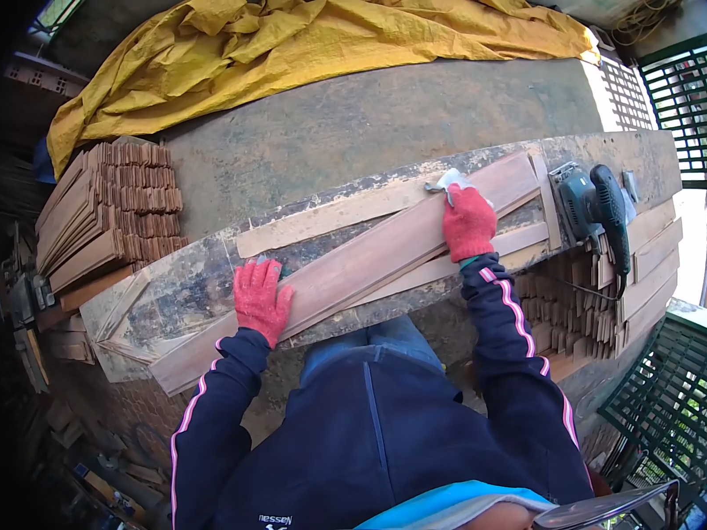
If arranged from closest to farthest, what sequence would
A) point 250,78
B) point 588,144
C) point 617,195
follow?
point 617,195
point 588,144
point 250,78

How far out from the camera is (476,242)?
396mm

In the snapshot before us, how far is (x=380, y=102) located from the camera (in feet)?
3.640

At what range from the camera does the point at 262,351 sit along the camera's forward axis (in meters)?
0.431

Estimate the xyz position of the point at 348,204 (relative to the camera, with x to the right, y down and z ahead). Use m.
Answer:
(-0.009, -0.108, 0.475)

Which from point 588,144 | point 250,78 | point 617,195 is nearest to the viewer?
point 617,195

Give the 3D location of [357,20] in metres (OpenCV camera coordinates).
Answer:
(-0.016, -1.179, 0.918)

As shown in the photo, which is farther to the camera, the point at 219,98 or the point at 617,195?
the point at 219,98

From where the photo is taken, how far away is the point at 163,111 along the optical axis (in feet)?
3.320

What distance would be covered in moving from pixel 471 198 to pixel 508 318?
20.1cm

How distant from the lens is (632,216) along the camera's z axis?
0.449 meters

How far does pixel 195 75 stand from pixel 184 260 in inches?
43.28

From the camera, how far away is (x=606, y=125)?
3.441 ft

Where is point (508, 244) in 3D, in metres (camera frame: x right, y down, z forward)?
(0.310, -0.041, 0.484)

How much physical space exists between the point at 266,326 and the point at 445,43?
146.7 cm

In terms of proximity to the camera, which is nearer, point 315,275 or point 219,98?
point 315,275

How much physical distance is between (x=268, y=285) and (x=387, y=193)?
26.5 cm

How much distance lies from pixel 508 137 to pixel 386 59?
0.748 metres

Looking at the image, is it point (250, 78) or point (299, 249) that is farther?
point (250, 78)

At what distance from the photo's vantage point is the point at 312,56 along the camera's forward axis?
3.422 feet

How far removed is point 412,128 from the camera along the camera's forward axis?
113.2 cm

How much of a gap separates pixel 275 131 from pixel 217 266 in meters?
0.897

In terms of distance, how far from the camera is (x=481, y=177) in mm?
448
